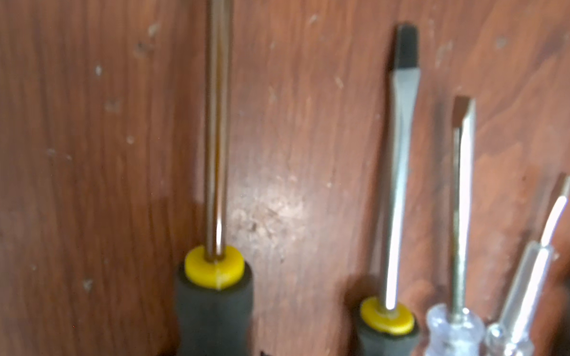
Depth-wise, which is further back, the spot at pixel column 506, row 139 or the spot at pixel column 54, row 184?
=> spot at pixel column 506, row 139
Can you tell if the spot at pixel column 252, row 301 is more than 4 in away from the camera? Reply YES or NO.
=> NO
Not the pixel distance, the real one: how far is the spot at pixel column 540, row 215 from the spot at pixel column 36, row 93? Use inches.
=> 6.1
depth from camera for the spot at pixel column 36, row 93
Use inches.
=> 2.2
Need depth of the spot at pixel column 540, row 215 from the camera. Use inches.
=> 5.1
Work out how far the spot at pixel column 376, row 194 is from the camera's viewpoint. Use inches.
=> 3.9
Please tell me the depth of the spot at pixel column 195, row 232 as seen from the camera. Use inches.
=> 3.1
